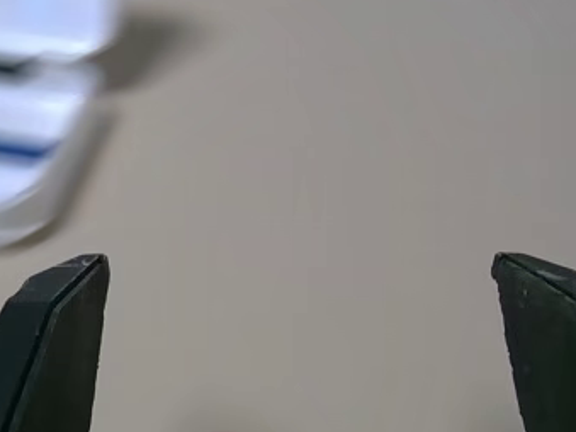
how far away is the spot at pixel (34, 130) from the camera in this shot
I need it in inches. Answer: 10.3 inches
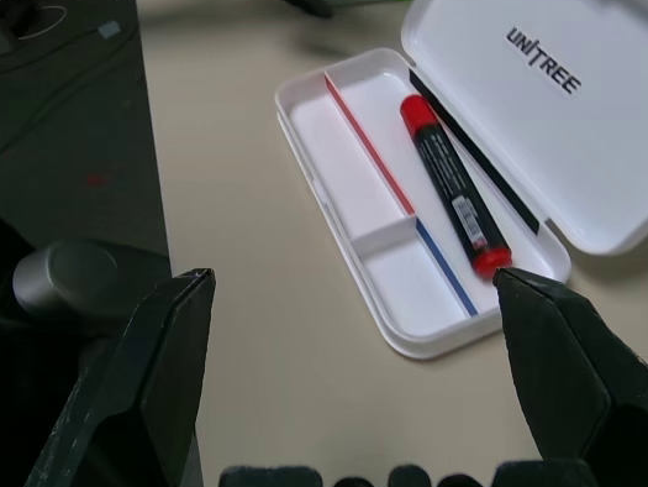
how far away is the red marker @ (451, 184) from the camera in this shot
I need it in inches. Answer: 9.5 inches
